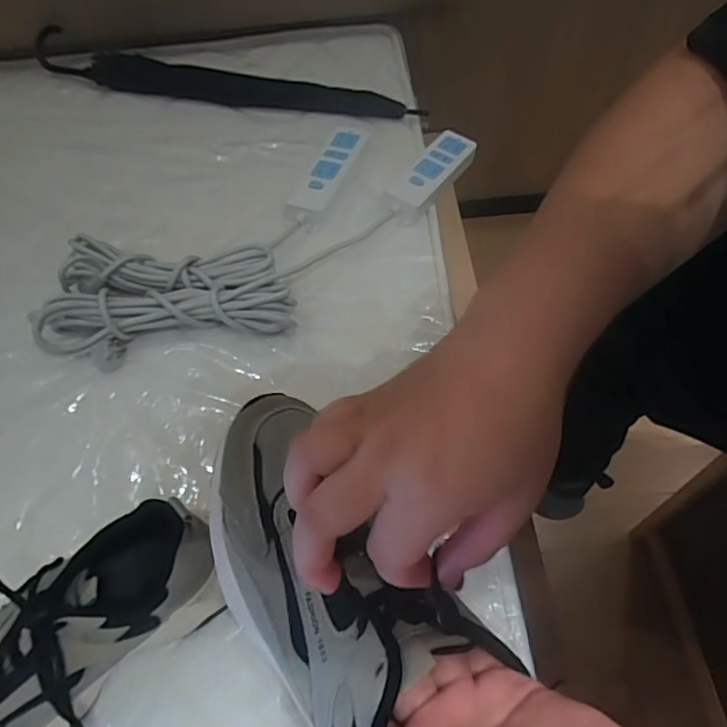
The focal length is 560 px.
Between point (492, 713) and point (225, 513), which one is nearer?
point (492, 713)

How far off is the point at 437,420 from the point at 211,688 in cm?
34.4

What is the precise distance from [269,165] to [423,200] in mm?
228

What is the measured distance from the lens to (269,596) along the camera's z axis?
11.62 inches

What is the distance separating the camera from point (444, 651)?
0.846 ft

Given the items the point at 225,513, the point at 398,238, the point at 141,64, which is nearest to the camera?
the point at 225,513

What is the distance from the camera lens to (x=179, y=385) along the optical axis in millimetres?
595

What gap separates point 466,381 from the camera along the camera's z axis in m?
0.23

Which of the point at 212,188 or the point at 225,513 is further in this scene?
the point at 212,188

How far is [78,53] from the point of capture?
0.86 meters

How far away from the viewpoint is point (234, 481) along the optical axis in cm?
32.8

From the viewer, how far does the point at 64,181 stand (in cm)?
74.4

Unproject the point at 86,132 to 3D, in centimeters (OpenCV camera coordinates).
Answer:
(-39.9, -33.3, 80.5)

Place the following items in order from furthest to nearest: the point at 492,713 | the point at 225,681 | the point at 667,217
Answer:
the point at 225,681, the point at 667,217, the point at 492,713

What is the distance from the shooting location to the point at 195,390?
59.0 centimetres

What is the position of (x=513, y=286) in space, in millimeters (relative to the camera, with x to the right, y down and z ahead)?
(70, -36, 260)

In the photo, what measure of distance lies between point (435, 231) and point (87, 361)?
1.451 feet

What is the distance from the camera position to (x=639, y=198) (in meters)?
0.27

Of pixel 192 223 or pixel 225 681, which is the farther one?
pixel 192 223

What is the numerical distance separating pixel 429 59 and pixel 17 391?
0.98 m

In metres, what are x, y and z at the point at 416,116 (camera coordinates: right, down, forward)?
(0.078, -0.363, 0.819)

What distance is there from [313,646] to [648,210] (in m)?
0.27

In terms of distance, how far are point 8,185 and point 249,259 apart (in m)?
0.38
